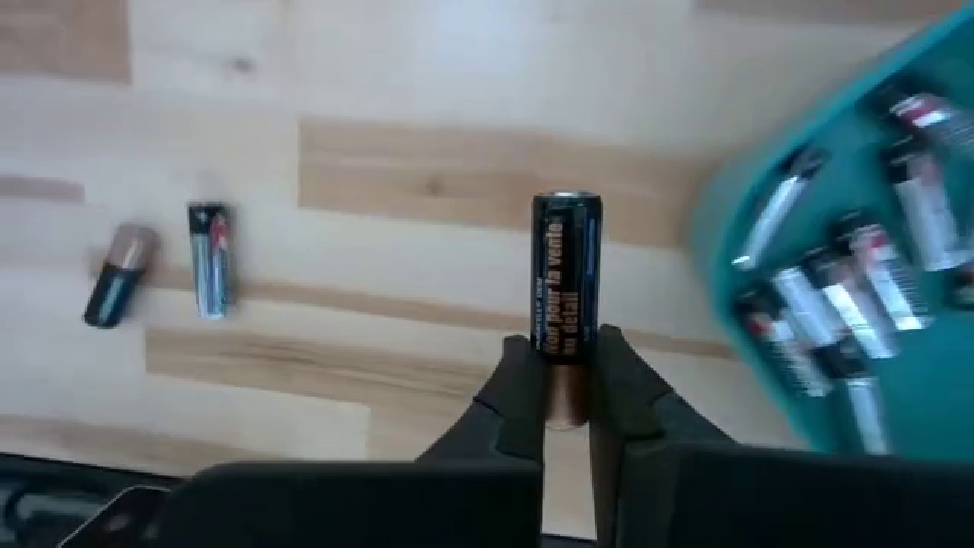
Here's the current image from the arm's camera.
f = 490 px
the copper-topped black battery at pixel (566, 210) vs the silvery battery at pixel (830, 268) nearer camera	The copper-topped black battery
